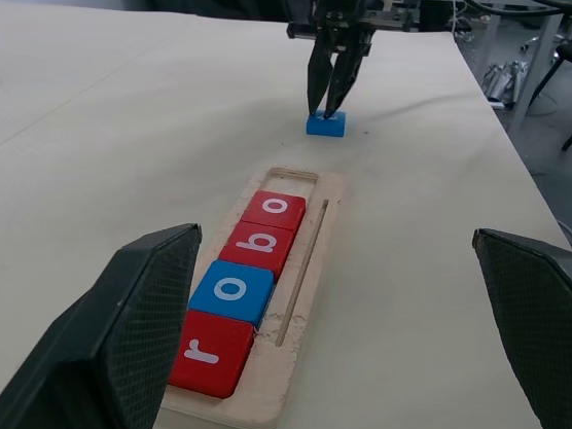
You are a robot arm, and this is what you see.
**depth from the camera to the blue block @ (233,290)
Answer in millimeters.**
173 mm

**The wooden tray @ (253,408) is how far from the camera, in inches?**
5 in

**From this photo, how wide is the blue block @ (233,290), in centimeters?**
3 cm

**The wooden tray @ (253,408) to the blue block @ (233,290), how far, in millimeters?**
51 mm

